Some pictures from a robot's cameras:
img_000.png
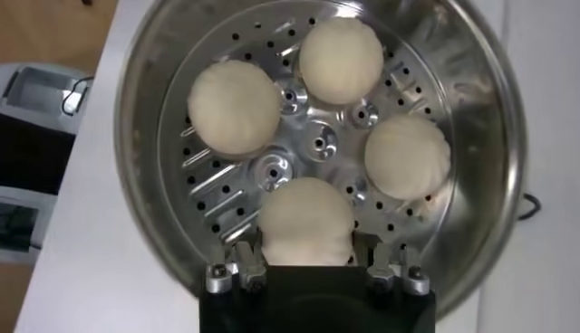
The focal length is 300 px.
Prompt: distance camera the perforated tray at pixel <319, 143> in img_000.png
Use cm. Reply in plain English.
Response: That's 27.1 cm.

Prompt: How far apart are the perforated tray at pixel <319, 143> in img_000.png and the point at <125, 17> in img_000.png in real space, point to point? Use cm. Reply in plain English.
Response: My estimate is 34.4 cm.

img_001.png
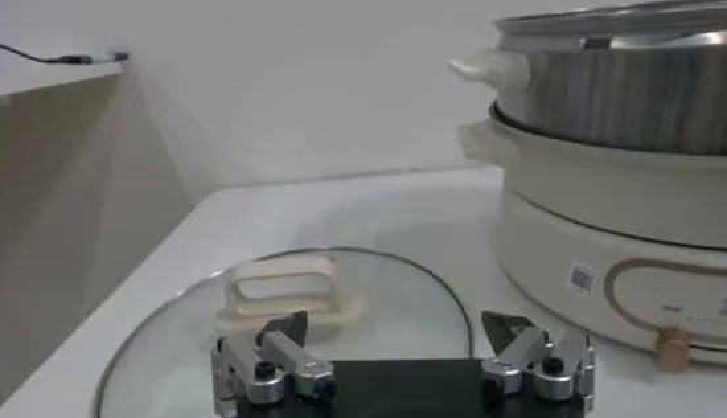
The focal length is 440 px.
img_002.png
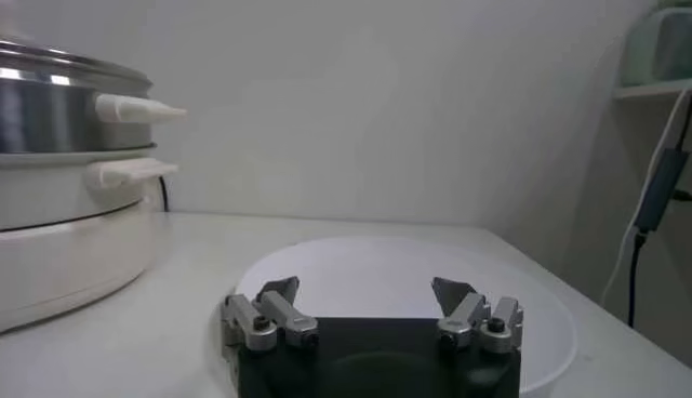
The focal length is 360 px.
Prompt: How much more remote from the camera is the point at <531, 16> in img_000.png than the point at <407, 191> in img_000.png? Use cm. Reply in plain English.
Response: The point at <531, 16> in img_000.png is 20.9 cm farther back.

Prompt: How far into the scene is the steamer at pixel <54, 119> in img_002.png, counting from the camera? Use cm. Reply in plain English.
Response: Roughly 28.5 cm.

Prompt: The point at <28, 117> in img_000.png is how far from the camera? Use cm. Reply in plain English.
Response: I'd say 82.7 cm.

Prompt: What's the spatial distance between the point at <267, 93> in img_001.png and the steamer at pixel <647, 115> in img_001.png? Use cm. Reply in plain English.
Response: Looks like 53.2 cm.

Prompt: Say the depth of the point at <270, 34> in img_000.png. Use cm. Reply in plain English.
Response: Roughly 28.0 cm.

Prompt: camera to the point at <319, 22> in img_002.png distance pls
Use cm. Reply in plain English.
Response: About 62.6 cm.

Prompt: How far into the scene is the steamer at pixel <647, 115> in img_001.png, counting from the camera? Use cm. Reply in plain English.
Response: I'd estimate 23.3 cm.

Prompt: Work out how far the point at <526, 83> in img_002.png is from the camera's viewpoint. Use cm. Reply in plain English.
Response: I'd say 66.6 cm.

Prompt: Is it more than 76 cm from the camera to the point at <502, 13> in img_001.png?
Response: No

